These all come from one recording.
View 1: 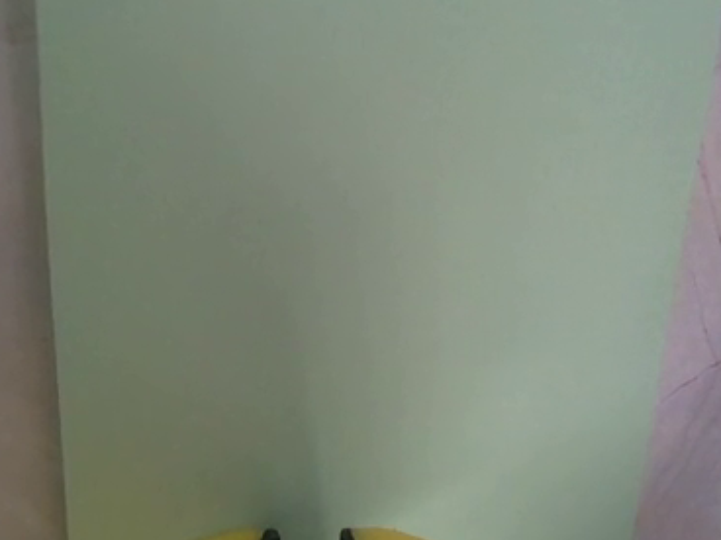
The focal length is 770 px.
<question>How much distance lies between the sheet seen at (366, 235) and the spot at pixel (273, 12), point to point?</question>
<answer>Somewhere around 27 millimeters.</answer>
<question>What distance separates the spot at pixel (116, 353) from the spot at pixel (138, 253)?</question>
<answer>Approximately 10 millimeters.</answer>
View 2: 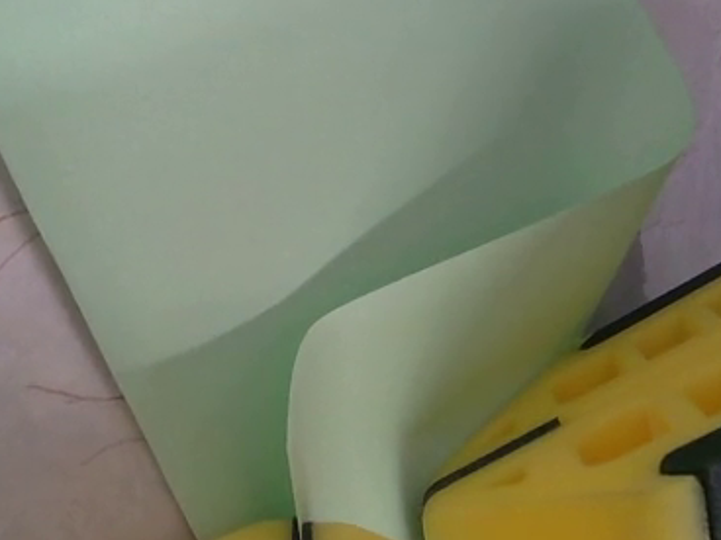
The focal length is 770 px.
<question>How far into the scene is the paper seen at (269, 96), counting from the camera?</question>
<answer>Depth: 92 millimeters.</answer>
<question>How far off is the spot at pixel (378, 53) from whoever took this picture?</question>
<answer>102 millimeters.</answer>
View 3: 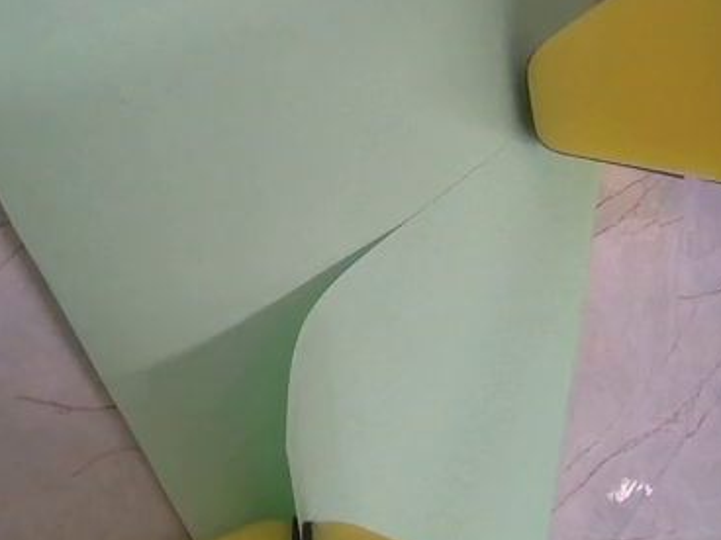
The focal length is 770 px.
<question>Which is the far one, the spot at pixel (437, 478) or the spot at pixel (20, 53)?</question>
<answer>the spot at pixel (437, 478)</answer>
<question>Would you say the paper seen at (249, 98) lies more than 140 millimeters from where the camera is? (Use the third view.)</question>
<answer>No</answer>
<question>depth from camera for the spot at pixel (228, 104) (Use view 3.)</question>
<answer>Looks like 89 millimeters.</answer>
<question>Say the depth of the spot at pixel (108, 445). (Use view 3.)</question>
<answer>It's about 81 millimeters away.</answer>
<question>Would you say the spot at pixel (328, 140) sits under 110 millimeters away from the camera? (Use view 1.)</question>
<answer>Yes</answer>
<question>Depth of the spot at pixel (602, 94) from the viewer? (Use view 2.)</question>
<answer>Looks like 132 millimeters.</answer>
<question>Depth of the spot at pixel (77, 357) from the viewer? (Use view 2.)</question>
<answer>Its depth is about 78 millimeters.</answer>
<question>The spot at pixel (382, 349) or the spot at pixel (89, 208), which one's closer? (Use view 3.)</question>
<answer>Pretty sure it's the spot at pixel (89, 208).</answer>
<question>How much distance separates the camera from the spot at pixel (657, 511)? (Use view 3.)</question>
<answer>I'd say 144 millimeters.</answer>
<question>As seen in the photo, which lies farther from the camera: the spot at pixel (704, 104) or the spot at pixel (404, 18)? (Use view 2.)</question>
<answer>It would be the spot at pixel (704, 104).</answer>
